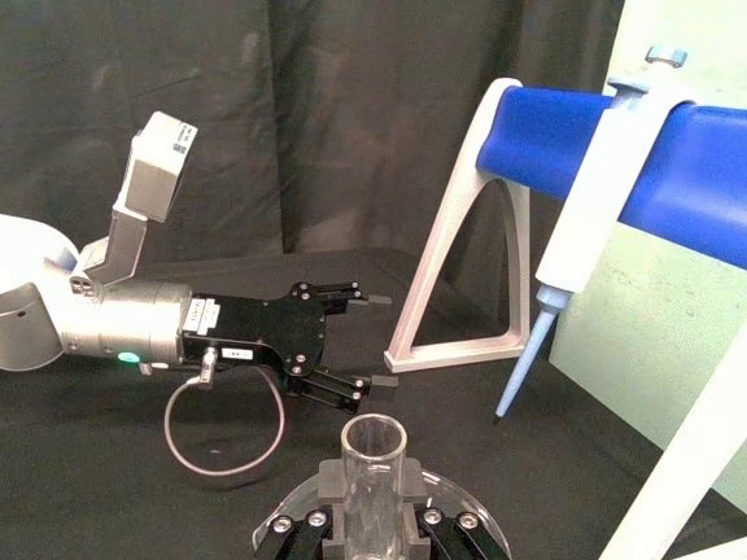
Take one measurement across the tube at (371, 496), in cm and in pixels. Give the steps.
Real span ≈ 1.6 cm
Edge pixels: (344, 496), (402, 496)
Span in the image = 402 - 344 = 58 px
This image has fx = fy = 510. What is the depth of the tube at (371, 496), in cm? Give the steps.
Distance = focal length * real span / span in the image = 510 * 1.6 / 58 = 14.1 cm
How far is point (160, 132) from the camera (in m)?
0.253
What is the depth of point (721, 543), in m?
0.351
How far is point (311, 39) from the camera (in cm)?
68.8
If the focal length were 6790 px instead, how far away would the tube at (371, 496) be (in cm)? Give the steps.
Distance = focal length * real span / span in the image = 6790 * 1.6 / 58 = 187.3 cm
